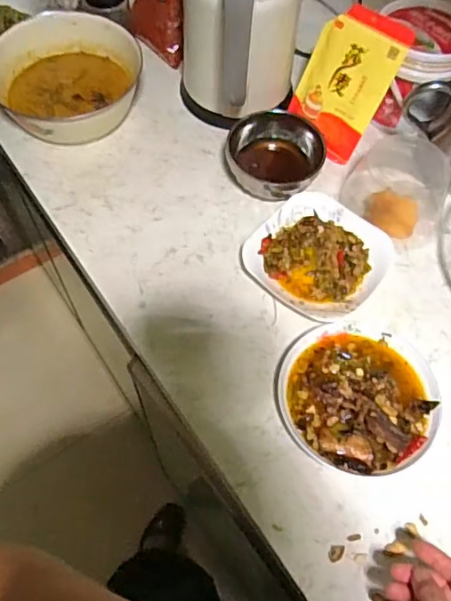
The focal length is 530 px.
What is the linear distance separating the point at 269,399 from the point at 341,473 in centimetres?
10.2

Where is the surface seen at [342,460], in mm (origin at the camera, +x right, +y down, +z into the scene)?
(117, 160, 533)

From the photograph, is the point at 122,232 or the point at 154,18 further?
the point at 154,18

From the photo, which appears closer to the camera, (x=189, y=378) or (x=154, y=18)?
(x=189, y=378)

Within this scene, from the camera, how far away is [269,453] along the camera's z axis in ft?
1.78

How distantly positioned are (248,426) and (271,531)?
0.337 feet

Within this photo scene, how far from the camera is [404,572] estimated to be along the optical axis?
0.44 meters

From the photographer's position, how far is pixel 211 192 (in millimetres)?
703

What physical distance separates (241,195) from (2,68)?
35.6cm

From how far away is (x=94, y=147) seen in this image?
73.9 cm

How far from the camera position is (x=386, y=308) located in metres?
0.62

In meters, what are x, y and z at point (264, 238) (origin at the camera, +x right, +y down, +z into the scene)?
(0.048, -0.076, 0.651)

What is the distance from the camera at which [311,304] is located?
61.9 cm

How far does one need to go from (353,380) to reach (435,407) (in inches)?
3.37

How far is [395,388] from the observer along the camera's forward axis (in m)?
0.56

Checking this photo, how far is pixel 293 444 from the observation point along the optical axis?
54.8cm

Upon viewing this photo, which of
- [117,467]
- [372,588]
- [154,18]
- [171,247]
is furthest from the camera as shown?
[117,467]

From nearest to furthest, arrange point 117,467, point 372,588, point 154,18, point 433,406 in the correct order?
point 372,588 → point 433,406 → point 154,18 → point 117,467

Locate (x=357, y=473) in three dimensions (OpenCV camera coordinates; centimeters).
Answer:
(12.9, 17.0, 52.5)

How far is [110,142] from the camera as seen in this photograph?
29.26 inches

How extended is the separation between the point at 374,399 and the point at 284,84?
17.88 inches

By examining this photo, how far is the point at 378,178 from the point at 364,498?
0.38m
